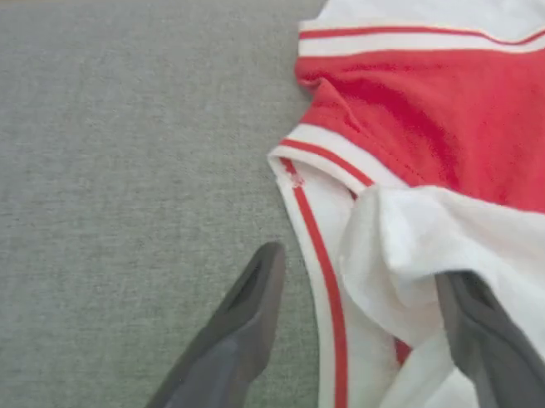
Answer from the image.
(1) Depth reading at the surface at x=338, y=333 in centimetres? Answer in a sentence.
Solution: The range from the camera to the surface at x=338, y=333 is 12.2 centimetres.
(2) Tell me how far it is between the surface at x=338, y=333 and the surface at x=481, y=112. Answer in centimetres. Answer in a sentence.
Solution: Measured in 3D, the distance from the surface at x=338, y=333 to the surface at x=481, y=112 is 10.8 centimetres.
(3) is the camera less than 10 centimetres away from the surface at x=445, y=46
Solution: No.
